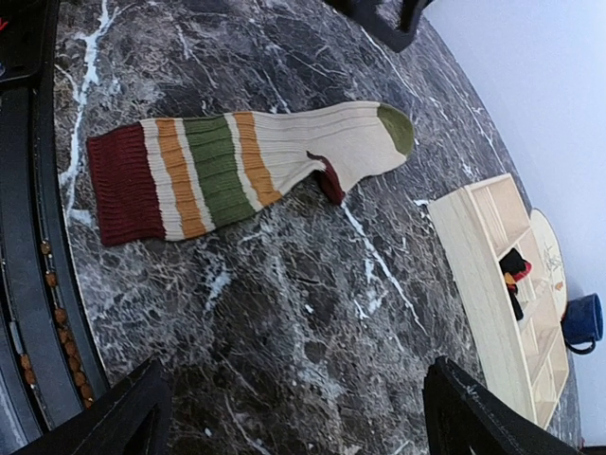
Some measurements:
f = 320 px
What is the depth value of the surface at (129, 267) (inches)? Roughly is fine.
7
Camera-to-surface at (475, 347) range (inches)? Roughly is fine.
12
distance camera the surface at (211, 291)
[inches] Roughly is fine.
7
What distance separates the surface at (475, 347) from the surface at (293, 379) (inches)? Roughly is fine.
9
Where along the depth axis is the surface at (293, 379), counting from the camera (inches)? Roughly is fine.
8
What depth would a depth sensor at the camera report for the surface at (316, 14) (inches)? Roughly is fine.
14
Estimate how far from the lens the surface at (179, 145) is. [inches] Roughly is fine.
8
